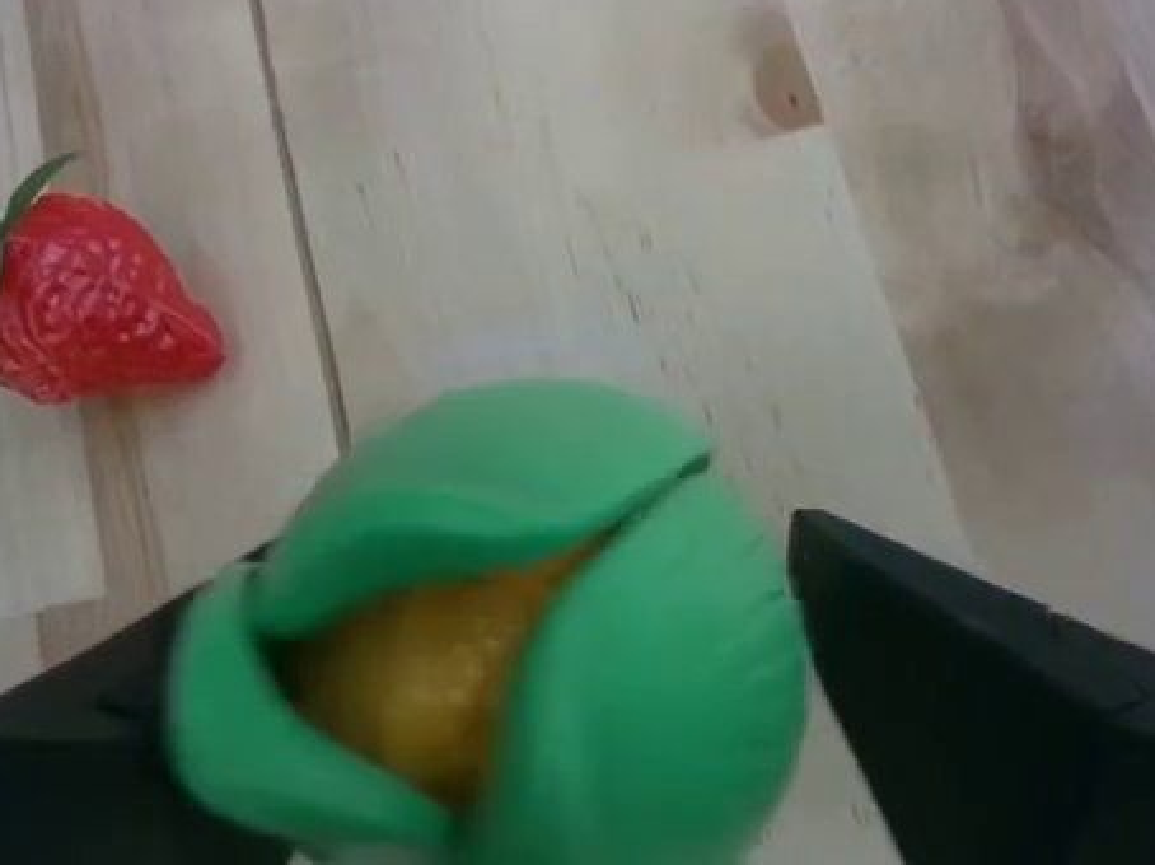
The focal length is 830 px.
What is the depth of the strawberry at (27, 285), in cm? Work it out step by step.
Physical size ≈ 3.0 cm
Edge pixels: (13, 196), (46, 402)
Size in the image = √((46 − 13)² + (402 − 196)²) = 209 px
Depth = focal length × physical size ÷ size in the image = 830 × 3.0 ÷ 209 = 11.9 cm
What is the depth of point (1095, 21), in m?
0.126
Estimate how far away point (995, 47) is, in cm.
12.7
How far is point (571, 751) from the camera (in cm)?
7.0
